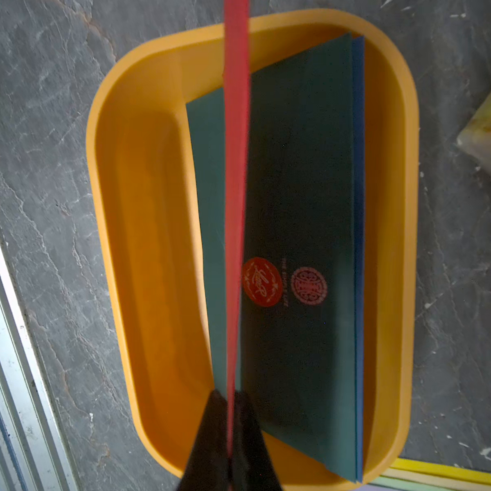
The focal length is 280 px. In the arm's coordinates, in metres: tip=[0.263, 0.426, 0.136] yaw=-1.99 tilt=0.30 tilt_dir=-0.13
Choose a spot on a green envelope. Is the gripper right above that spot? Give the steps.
Green envelope: at (301, 170)
Going straight down, the gripper lands at: (248, 307)
Error right in the image ≈ 0.027 m
Error up in the image ≈ 0.078 m
Image right, in the arm's axes = (cos(yaw), sin(yaw)) = (cos(-1.99), sin(-1.99)) = (-0.407, -0.913)
Image up, in the arm's axes = (-sin(yaw), cos(yaw)) = (0.913, -0.407)
Move = error right × image right + error up × image up = 0.027 × (-0.407, -0.913) + 0.078 × (0.913, -0.407) = (0.060, -0.056) m
New position = tip + move = (0.263, 0.426) + (0.060, -0.056) = (0.323, 0.370) m
Distance to move = √(0.060² + (-0.056)²) = 0.082 m
Lined up (within 0.02 m)? 0.082 ≥ 0.02, so no
